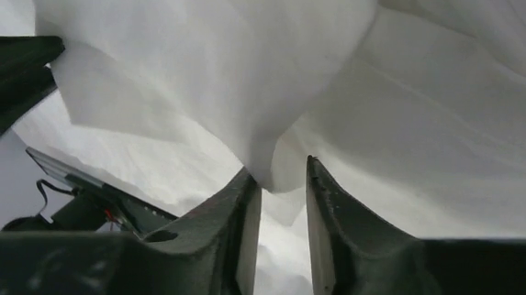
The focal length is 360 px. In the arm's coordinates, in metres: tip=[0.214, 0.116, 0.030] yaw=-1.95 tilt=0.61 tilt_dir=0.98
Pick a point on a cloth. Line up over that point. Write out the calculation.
Cloth: pixel (388, 36)
Going straight down, the gripper lands at: (307, 140)
Offset right in the picture ≈ 0.027 m
Offset up in the picture ≈ 0.062 m
Picture right, in the arm's axes = (cos(yaw), sin(yaw)) = (cos(-1.95), sin(-1.95)) = (-0.370, -0.929)
Picture up, in the arm's axes = (-sin(yaw), cos(yaw)) = (0.929, -0.370)
Move = offset right × picture right + offset up × picture up = 0.027 × (-0.370, -0.929) + 0.062 × (0.929, -0.370) = (0.048, -0.048) m
Target = tip + move = (0.214, 0.116) + (0.048, -0.048) = (0.262, 0.068) m
Distance to move = √(0.048² + (-0.048)²) = 0.068 m
Lined up before moving (within 0.02 m)? 0.068 ≥ 0.02, so no
